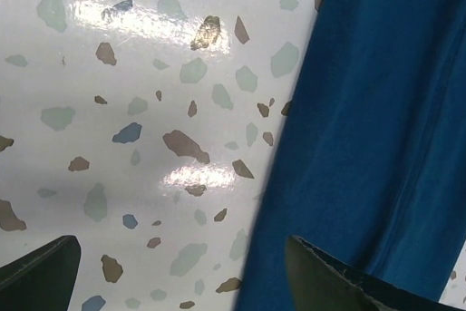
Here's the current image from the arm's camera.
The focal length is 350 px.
How far must the jaws travel forward to reach the level of the navy cloth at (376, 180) in centimetres? 8.2 cm from the fingertips.
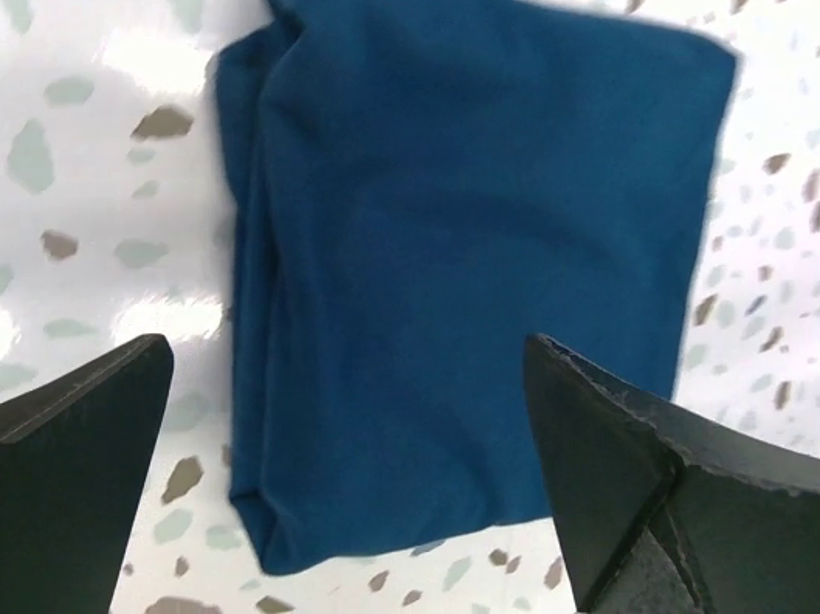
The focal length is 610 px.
How far must the jaws travel forward to reach the level of the navy cloth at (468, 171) in centimetres? 8.7 cm from the fingertips.
